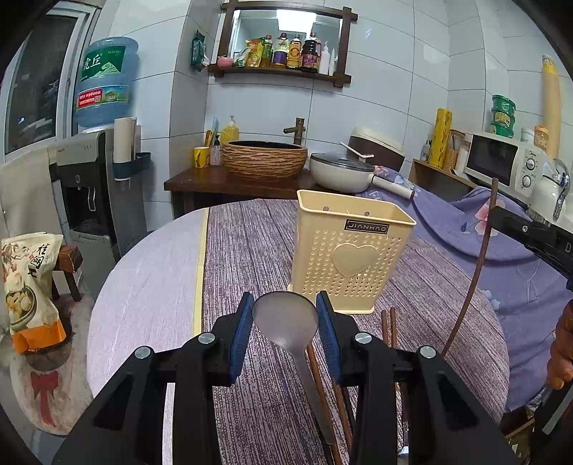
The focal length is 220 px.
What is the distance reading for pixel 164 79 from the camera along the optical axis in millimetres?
625

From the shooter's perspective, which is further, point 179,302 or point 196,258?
point 196,258

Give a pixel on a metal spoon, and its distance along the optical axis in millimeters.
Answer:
(287, 318), 115 millimeters

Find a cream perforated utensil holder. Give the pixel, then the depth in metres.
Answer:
(349, 250), 0.245 metres

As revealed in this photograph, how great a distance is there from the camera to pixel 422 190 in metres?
0.814

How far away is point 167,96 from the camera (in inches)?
26.19

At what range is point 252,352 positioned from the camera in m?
0.233

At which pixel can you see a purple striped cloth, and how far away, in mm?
(251, 258), 401 mm

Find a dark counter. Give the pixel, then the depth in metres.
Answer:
(215, 182), 0.813 metres

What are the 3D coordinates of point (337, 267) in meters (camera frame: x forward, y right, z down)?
(0.258, 0.062, 0.032)

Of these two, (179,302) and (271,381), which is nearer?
(271,381)

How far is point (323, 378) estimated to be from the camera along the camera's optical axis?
8.26 inches

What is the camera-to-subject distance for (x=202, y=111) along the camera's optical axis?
99.7 cm

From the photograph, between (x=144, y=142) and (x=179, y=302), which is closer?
(x=179, y=302)

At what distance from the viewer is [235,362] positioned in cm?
7.1

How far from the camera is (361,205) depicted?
28.8 cm

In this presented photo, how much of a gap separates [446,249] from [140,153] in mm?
1269

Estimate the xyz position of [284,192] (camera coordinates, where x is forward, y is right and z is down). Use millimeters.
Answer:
(811, -6, -178)

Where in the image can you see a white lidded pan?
(340, 172)

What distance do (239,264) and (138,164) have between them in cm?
65.2

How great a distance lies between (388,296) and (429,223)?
541mm

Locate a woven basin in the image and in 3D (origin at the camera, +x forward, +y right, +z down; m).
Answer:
(264, 157), at (0.784, -0.082, -0.311)

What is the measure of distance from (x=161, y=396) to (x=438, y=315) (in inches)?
15.81
